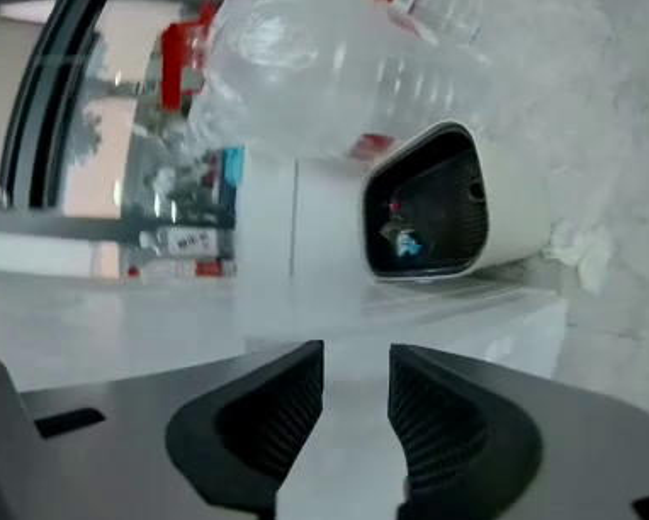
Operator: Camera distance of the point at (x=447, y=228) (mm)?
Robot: approximately 323 mm
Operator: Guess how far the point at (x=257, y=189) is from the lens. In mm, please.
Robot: approximately 479 mm
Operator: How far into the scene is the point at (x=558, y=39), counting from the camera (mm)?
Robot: approximately 202 mm
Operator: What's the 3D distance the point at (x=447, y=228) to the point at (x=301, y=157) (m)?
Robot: approximately 0.241 m
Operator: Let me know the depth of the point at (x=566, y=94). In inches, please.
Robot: approximately 8.7 in
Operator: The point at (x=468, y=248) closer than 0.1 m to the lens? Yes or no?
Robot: no
